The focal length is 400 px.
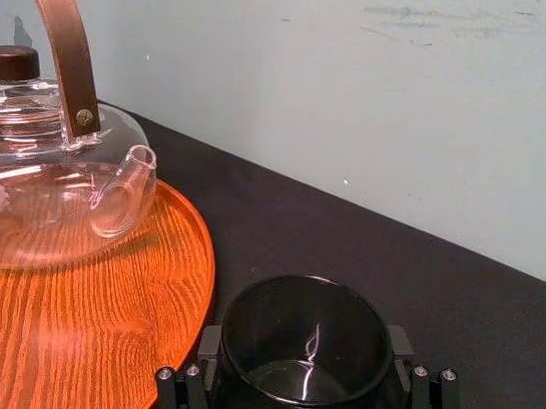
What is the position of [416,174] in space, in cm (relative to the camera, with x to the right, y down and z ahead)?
(11.8, -2.5, 32.2)

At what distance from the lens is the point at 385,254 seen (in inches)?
11.81

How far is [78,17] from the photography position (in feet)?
0.702

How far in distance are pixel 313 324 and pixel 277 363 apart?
2.6 cm

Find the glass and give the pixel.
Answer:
[304, 326]

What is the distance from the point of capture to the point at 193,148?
0.464 metres

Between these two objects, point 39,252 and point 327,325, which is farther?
point 39,252

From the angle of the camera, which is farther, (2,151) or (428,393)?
(2,151)

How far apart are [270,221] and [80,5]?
0.439 metres

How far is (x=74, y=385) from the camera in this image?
0.615ft

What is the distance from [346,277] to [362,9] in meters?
0.206

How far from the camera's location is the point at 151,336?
8.46 inches

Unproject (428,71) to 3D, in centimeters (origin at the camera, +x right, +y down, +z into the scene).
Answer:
(11.5, -9.9, 29.0)

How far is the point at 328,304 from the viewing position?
18.5cm

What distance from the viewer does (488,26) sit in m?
0.257

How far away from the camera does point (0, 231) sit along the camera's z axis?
23.6cm

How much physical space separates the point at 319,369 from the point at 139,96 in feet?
1.504

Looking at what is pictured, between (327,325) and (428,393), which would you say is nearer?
(428,393)
